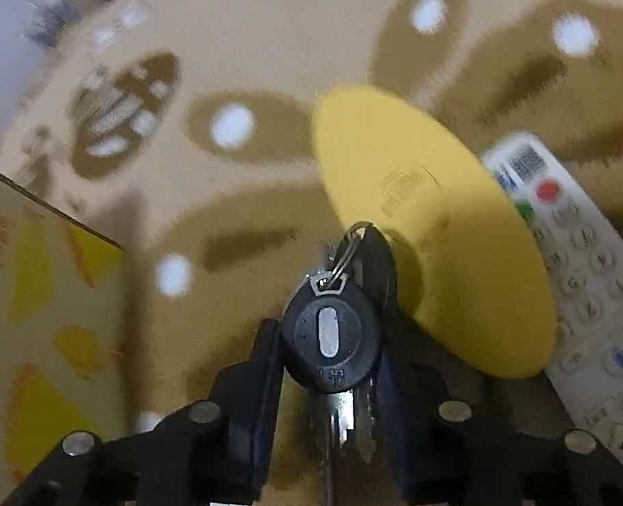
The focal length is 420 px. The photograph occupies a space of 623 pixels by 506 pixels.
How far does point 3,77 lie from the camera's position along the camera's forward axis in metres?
0.956

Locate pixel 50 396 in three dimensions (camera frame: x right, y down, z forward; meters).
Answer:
(-0.107, 0.061, 0.142)

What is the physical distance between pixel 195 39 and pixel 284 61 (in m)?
0.102

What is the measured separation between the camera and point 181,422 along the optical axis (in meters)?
0.075

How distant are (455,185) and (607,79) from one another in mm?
89

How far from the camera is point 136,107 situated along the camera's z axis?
26.2 cm

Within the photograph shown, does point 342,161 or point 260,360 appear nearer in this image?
point 260,360

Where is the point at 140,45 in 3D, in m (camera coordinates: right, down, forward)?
(-0.150, -0.176, 0.310)

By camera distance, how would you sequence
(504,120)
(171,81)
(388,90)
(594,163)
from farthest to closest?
(171,81)
(388,90)
(504,120)
(594,163)

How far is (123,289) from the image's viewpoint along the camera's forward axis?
20.4 cm

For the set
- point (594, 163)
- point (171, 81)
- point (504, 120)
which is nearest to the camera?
point (594, 163)

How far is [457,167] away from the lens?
127 millimetres

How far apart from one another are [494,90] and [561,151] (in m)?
0.040

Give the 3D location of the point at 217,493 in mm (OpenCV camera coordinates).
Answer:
(-18, 45, 67)

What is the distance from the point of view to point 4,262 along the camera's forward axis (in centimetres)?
13.6

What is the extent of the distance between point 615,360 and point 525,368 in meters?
0.028

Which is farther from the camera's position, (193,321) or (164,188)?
(164,188)

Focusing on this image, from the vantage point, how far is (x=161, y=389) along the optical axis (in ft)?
0.573

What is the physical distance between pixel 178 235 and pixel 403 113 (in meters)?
0.122

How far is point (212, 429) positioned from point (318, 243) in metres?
0.102

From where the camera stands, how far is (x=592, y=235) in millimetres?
103

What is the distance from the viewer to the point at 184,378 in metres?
0.172
